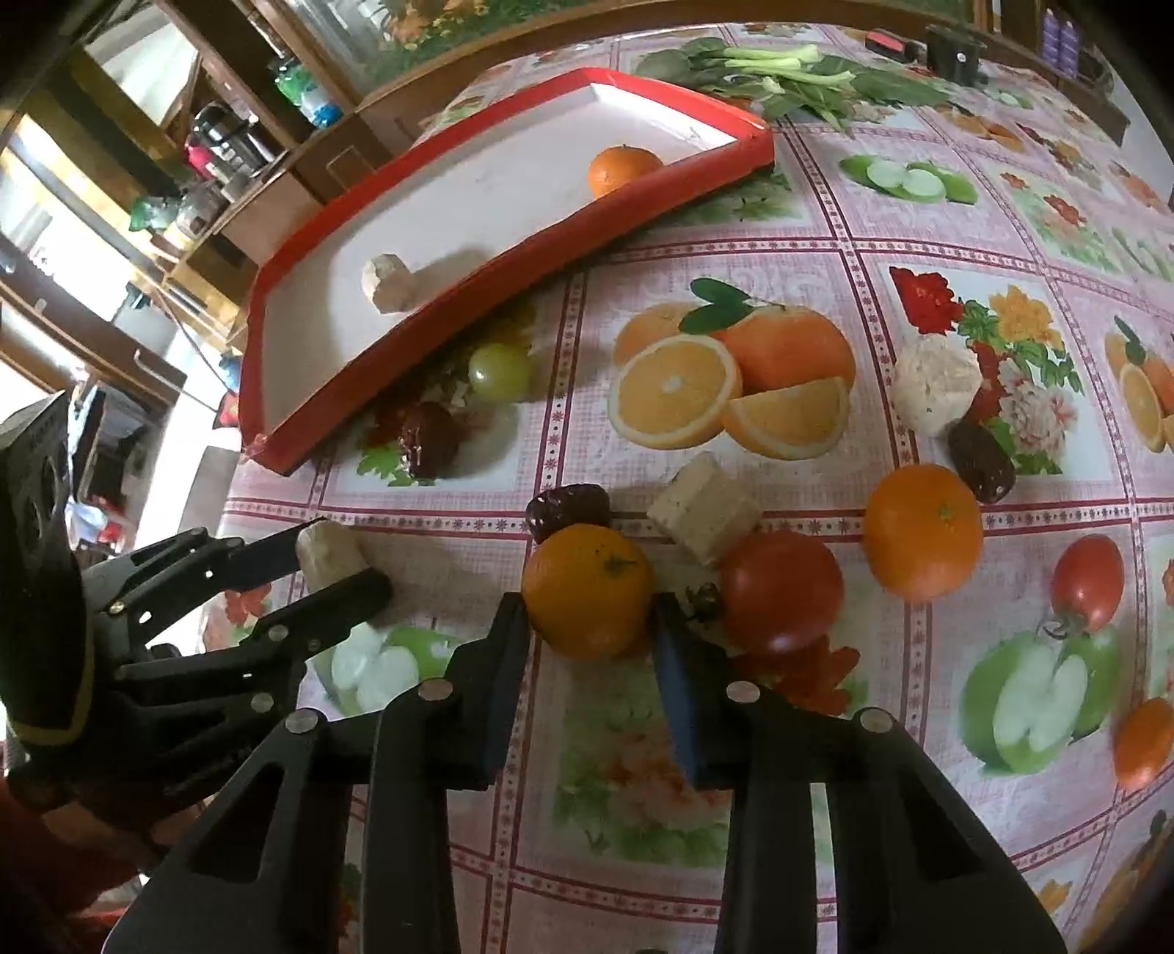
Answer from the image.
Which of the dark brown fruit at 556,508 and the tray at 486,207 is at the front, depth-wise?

The nearer one is the dark brown fruit.

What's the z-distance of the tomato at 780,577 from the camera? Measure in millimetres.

97 millimetres from the camera.

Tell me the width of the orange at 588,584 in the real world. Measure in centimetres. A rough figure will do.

Around 3 centimetres across.

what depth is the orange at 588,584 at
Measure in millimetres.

Looks like 105 millimetres.

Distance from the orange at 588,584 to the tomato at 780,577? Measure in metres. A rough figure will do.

About 0.05 metres, straight-line.

